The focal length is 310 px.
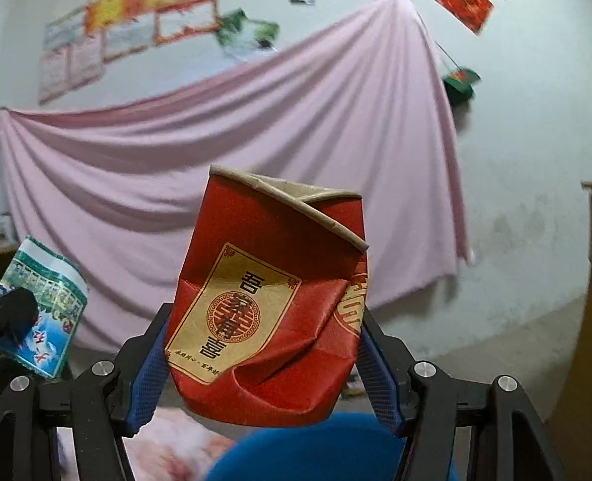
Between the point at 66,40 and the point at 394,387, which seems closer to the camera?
the point at 394,387

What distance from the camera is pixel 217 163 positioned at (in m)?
0.984

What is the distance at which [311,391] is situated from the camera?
80mm

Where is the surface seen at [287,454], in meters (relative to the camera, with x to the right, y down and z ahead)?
(-0.002, 0.272, 0.319)

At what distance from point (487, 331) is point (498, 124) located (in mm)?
894

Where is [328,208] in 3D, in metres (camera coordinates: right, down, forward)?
(0.011, -0.010, 0.098)

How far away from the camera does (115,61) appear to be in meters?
0.943

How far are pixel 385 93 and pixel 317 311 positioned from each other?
1.068m

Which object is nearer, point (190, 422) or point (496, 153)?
point (190, 422)

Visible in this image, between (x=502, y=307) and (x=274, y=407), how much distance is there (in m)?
1.441

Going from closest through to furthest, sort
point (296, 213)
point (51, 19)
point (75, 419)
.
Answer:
1. point (75, 419)
2. point (296, 213)
3. point (51, 19)

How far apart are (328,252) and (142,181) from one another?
104.9cm

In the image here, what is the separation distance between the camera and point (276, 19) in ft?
3.142

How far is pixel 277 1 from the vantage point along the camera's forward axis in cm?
94.6

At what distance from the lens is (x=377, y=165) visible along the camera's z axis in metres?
0.983

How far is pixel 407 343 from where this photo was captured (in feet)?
3.700

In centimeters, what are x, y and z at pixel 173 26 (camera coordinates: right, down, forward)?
(-47.3, -86.9, 93.9)

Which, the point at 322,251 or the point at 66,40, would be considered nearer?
the point at 322,251

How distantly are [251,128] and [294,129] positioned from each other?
0.144 meters

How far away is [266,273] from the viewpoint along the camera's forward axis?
9.5 cm

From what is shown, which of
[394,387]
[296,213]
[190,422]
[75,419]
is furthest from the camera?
[190,422]

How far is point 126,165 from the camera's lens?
0.954 m

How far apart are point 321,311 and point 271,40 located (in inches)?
46.05
